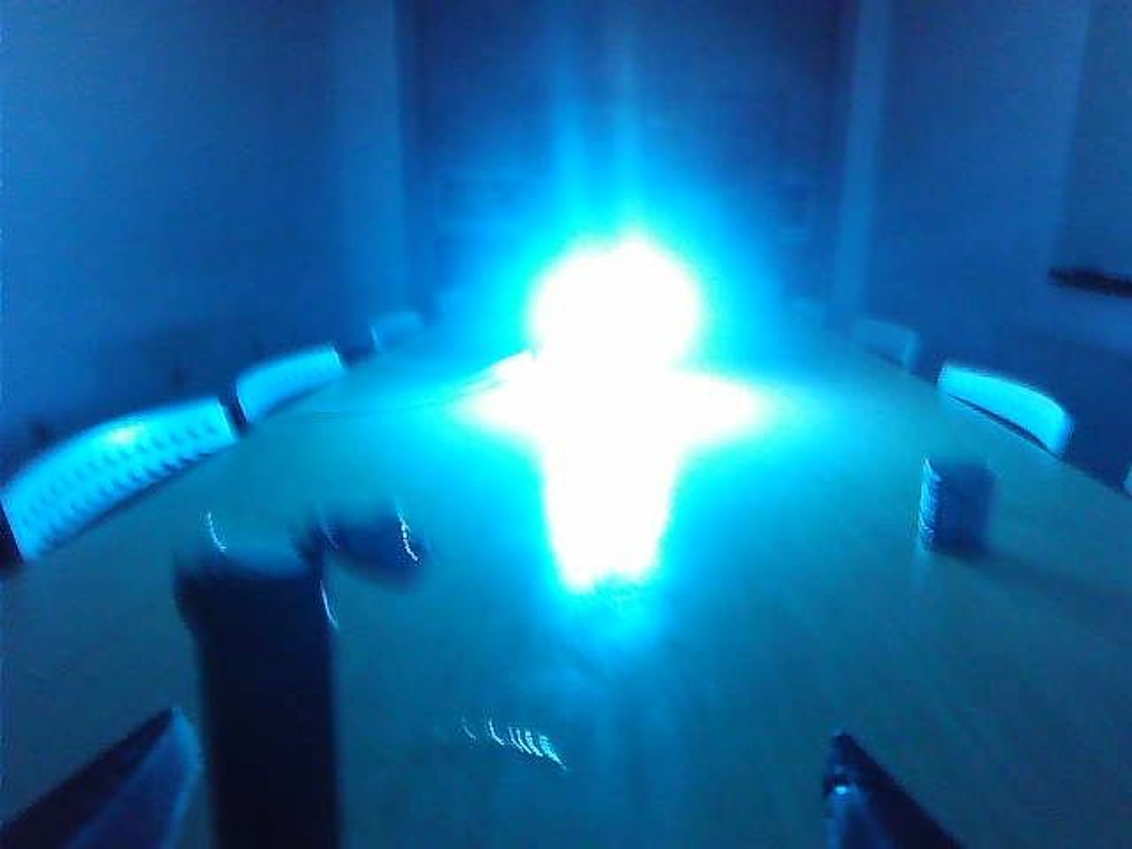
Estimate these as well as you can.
how long the small cylinder at column 956, row 504 is? (in centimeters) No need to be exact.

Measured end to end, the small cylinder at column 956, row 504 is approximately 10 cm.

Which is farther away in this picture, the thermos cup at column 267, row 699 or the small cylinder at column 956, row 504?

Of the thermos cup at column 267, row 699 and the small cylinder at column 956, row 504, the one sitting further away is the small cylinder.

